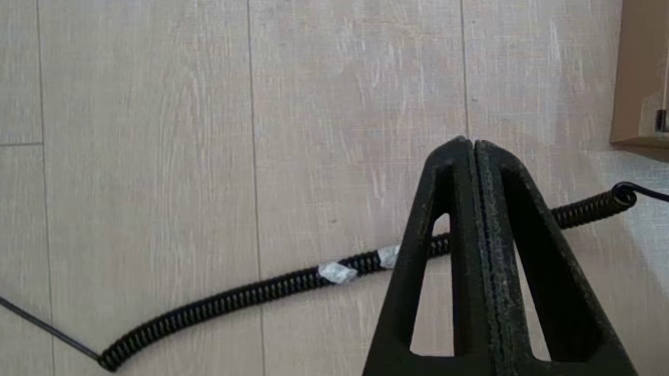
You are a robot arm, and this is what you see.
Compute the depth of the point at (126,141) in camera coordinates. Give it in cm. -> 66.6
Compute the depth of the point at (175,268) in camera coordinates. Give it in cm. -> 66.0
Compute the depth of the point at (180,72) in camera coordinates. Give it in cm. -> 66.1
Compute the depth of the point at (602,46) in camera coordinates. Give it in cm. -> 61.6
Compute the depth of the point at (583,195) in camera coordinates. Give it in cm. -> 61.5
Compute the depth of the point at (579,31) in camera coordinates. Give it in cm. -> 61.9
